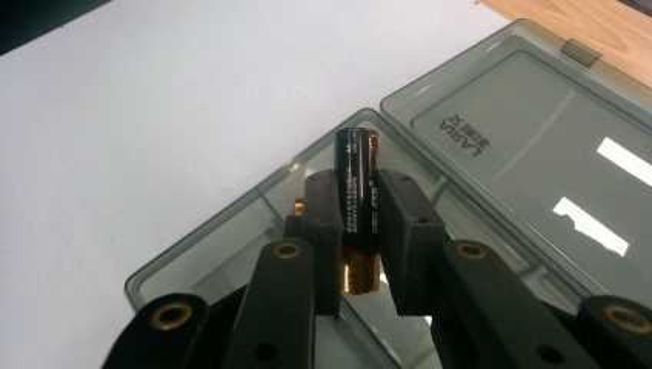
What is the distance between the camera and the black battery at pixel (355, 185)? 10.2 centimetres
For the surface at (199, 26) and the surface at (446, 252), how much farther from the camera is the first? 17.8 centimetres
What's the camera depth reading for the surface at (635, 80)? 19.8 centimetres
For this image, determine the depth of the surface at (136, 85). 22.9 centimetres
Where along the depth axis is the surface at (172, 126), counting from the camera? 21.1 centimetres
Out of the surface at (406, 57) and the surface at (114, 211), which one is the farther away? the surface at (406, 57)
